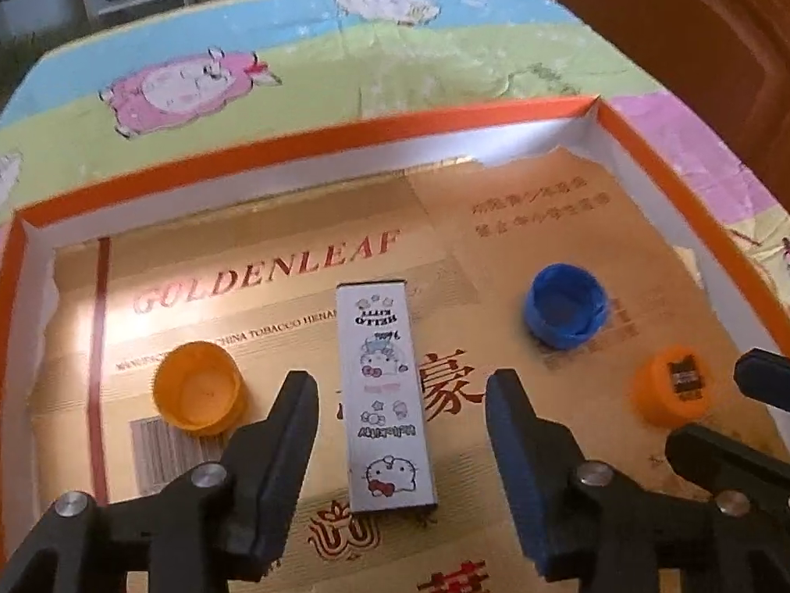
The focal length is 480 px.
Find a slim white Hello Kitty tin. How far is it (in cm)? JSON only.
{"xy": [386, 430], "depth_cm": 13.4}
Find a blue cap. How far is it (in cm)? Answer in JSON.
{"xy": [567, 306], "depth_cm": 17.2}
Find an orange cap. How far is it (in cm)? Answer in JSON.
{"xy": [672, 391], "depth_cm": 14.5}
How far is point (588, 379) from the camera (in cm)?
16.0
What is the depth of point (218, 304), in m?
0.17
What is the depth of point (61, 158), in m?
0.24
